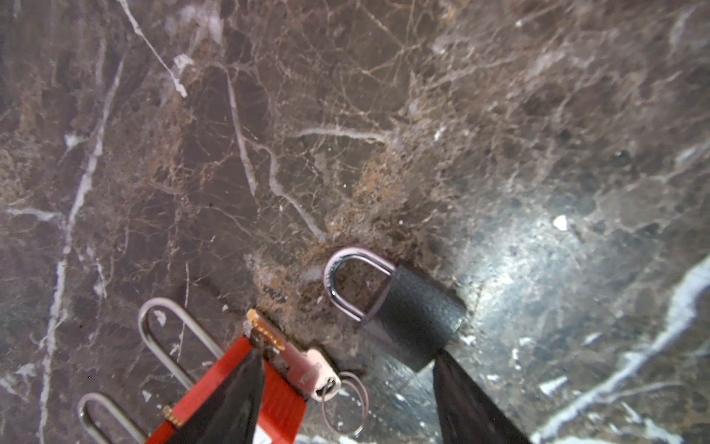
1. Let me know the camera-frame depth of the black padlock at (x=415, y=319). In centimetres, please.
8.9
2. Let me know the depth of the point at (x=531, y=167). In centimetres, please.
8.4
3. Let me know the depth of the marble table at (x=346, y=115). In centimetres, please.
9.2
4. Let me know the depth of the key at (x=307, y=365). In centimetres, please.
11.4
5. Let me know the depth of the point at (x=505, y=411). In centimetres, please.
10.3
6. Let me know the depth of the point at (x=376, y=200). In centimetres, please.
9.6
